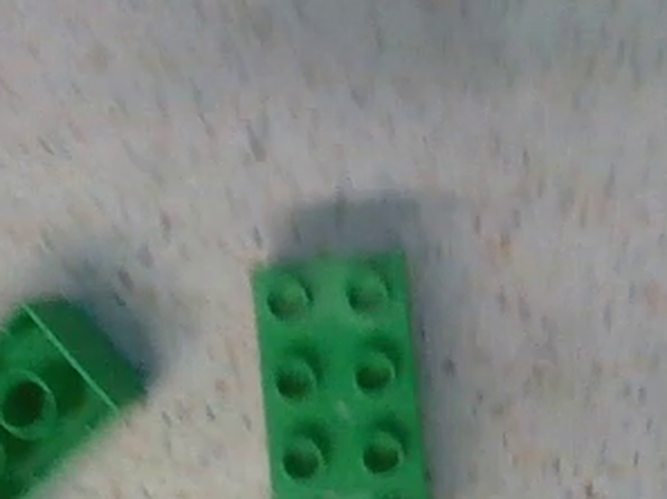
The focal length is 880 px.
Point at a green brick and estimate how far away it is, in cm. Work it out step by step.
Location: (335, 322)
Opposite edges: (267, 421), (419, 407)
Span in pixels = √((419 - 267)² + (421 - 407)²) = 153 px
Physical span ≈ 3.1 cm
Distance = focal length · physical span / span in pixels = 880 · 3.1 / 153 = 17.8 cm
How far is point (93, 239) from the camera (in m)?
0.206
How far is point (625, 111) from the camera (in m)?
0.191
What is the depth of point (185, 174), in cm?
20.4
